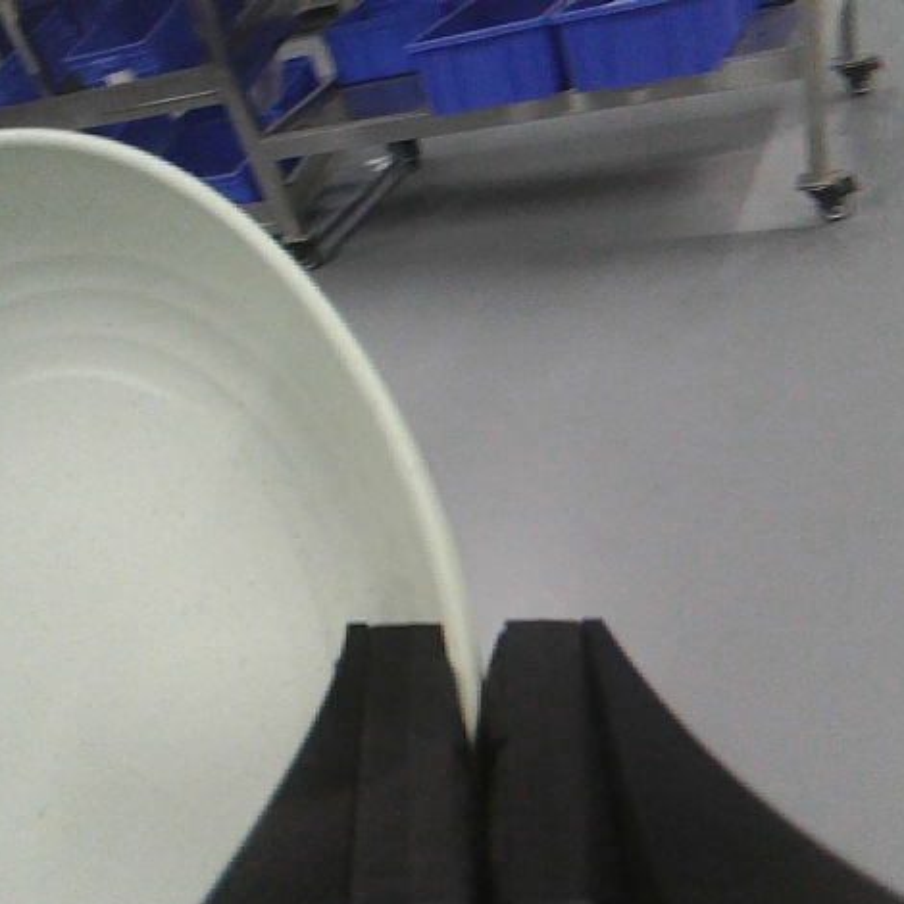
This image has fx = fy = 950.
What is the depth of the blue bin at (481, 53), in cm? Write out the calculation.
Real size ≈ 31.5 cm
Edges: (418, 64), (555, 42)
Size in pixels = √((555 - 418)² + (64 - 42)²) = 139 px
Depth = focal length · real size / size in pixels = 950 · 31.5 / 139 = 215.3 cm
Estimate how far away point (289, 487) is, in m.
0.16
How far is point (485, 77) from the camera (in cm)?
209.8
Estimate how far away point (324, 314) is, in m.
0.13
